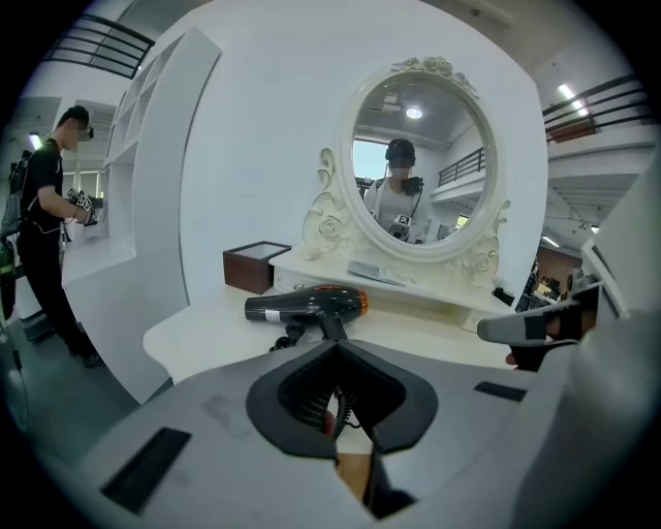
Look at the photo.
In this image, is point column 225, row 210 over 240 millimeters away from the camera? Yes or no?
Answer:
yes
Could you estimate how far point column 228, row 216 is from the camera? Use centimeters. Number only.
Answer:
52.7
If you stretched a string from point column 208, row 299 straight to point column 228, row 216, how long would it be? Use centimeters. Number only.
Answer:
36.6
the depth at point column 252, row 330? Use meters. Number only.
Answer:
0.260
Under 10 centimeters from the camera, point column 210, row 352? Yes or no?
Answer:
no
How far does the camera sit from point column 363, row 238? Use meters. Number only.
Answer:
0.439
